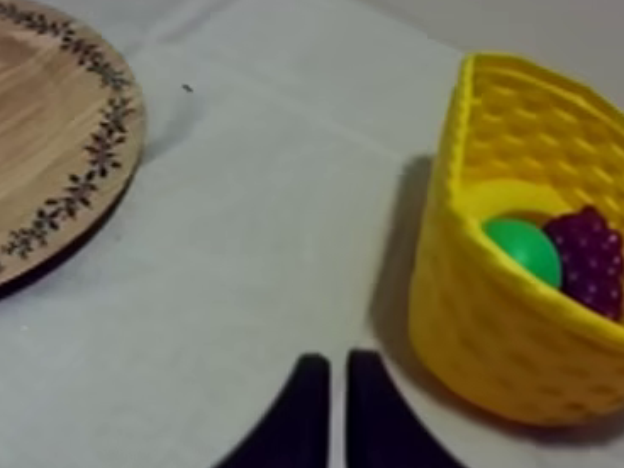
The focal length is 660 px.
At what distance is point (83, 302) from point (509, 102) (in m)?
0.29

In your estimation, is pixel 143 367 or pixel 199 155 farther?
pixel 199 155

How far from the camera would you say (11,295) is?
295 millimetres

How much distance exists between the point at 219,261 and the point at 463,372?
139mm

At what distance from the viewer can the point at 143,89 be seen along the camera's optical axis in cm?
42.9

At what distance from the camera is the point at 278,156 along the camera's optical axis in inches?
16.73

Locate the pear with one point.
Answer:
(524, 250)

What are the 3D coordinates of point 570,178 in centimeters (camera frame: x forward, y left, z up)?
(43.8, -18.1, 3.9)

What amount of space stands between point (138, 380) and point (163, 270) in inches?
2.66

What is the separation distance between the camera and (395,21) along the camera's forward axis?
0.61 meters

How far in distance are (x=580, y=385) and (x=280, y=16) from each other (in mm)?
403

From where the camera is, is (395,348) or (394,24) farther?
(394,24)

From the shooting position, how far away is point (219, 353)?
0.31 m

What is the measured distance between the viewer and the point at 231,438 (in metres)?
0.28

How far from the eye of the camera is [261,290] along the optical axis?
1.139 ft

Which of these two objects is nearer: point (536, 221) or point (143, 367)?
point (143, 367)

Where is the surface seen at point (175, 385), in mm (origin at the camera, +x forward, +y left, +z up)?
(293, 63, -69)

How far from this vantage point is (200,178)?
15.31 inches
